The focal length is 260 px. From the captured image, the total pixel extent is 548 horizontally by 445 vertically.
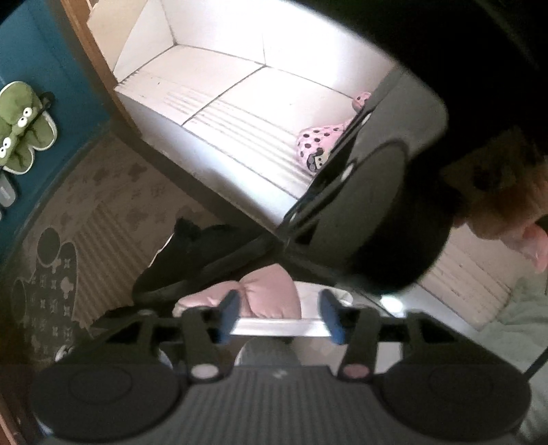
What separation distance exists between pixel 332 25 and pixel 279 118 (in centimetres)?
16.1

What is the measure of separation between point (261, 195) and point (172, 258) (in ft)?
0.50

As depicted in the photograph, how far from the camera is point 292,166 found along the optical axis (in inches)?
11.54

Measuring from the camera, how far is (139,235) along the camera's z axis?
1.523ft

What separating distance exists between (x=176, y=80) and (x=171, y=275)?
0.36 metres

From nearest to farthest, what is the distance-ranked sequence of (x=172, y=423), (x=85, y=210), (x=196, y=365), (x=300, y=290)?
(x=172, y=423), (x=196, y=365), (x=300, y=290), (x=85, y=210)

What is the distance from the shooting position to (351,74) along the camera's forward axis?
0.31 metres

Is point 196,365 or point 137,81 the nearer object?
point 196,365

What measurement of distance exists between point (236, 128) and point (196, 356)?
31.8 cm

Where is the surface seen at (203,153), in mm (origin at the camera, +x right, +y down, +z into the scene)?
(-115, -126, 368)

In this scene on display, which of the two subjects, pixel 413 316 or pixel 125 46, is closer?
pixel 413 316

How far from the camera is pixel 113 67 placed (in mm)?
380

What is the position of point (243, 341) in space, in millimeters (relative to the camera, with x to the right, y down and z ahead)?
(-55, 167, 372)

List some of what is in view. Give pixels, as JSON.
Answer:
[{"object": "teal mat", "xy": [51, 62]}]

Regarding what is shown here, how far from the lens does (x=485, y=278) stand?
22.3 cm

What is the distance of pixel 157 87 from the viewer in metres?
0.39

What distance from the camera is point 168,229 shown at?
1.526 feet

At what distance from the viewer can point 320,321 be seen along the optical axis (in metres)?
0.29
